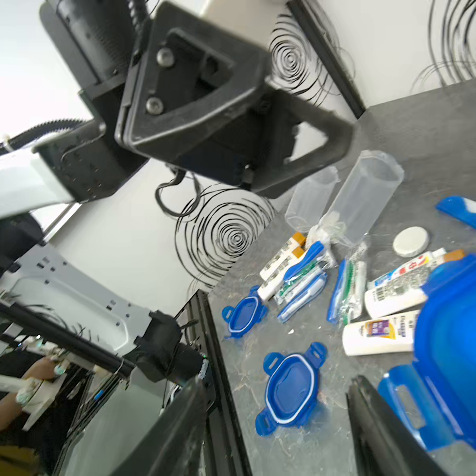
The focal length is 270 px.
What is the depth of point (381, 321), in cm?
30.5
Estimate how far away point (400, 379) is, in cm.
13.6
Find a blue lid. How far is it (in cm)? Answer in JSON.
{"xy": [243, 316], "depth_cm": 55.2}
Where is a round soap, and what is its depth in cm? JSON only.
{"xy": [410, 243], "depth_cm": 36.4}
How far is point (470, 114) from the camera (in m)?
0.46
